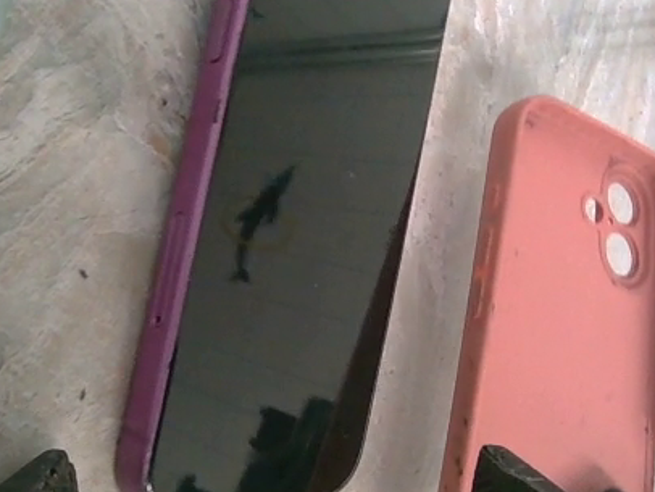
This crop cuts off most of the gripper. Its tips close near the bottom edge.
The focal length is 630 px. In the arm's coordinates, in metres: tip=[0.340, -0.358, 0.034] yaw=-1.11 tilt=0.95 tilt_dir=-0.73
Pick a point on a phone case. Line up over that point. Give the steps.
Phone case: at (568, 376)
Going straight down, the gripper lands at: (180, 448)
Error right in the picture ≈ 0.116 m
Error up in the picture ≈ -0.014 m (measured parallel to the ground, though from here the point appears above the landing spot)
Picture right, in the arm's axes = (cos(yaw), sin(yaw)) = (cos(-1.11), sin(-1.11)) = (0.445, -0.896)
Picture up, in the arm's axes = (-sin(yaw), cos(yaw)) = (0.896, 0.445)
Move = error right * picture right + error up * picture up = 0.116 * (0.445, -0.896) + (-0.014) * (0.896, 0.445) = (0.039, -0.110) m
New position = tip + move = (0.340, -0.358) + (0.039, -0.110) = (0.379, -0.468) m
Distance to move = sqrt(0.039^2 + (-0.110)^2) = 0.117 m
Lined up to begin with (within 0.02 m)? 0.117 >= 0.02, so no
